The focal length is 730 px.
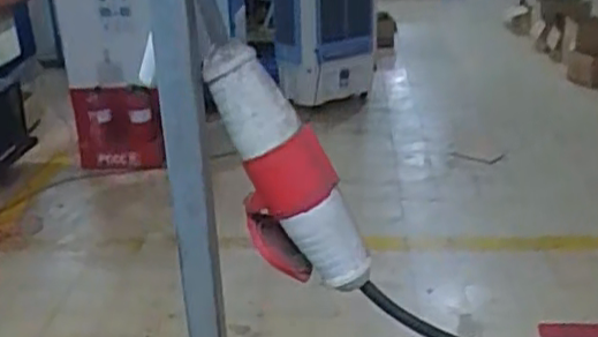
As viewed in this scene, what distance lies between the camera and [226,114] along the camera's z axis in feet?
1.949

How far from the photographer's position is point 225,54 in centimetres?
63.5

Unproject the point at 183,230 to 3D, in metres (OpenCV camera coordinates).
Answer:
(-0.105, 0.056, 0.672)

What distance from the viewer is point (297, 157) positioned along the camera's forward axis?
61.4 centimetres

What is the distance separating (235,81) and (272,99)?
0.112ft

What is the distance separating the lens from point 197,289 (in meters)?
0.687

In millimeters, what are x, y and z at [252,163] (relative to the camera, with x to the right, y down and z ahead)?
(-39, -4, 625)

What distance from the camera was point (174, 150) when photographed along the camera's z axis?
642 millimetres

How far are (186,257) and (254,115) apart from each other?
0.173m

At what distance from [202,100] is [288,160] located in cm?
10.2

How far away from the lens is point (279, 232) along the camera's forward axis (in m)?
0.653

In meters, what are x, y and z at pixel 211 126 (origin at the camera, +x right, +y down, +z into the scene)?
(-0.078, -0.038, 0.659)

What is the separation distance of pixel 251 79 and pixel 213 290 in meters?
0.207

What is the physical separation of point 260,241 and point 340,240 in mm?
75

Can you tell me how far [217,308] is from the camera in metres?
0.676

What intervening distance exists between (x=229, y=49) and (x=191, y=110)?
0.074 m

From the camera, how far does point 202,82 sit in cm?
63.5

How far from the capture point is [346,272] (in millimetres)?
637
